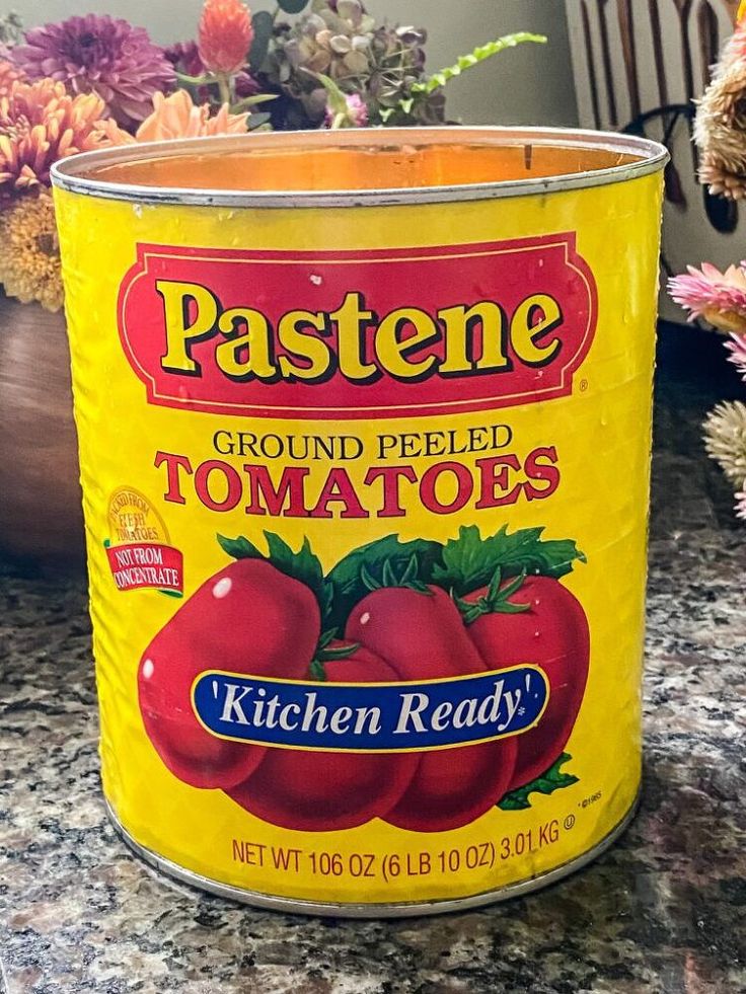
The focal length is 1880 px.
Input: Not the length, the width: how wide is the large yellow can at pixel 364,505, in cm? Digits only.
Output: 13.5
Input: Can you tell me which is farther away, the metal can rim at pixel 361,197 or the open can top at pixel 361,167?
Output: open can top
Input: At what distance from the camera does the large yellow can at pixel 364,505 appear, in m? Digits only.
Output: 0.440
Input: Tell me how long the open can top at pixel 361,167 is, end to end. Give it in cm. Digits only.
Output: 17.5
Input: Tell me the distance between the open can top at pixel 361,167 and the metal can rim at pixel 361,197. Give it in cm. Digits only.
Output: 13.9
